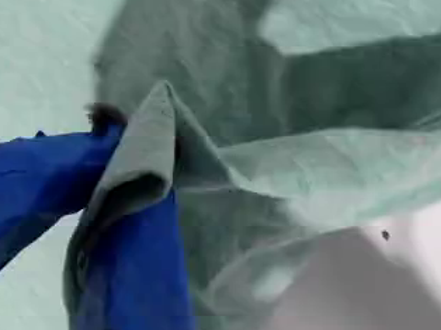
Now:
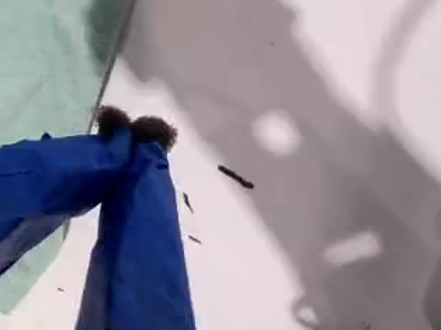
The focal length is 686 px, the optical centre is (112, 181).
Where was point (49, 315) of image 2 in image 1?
out of view
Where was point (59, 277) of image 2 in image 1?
out of view
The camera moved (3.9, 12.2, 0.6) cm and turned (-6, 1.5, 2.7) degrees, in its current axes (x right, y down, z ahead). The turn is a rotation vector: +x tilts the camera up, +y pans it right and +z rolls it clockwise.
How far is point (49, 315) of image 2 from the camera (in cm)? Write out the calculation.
Same point in image 1: out of view, so can't triangulate
Depth ≈ 34.1 cm
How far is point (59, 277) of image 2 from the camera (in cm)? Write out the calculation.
Same point in image 1: out of view, so can't triangulate
Depth ≈ 32.8 cm
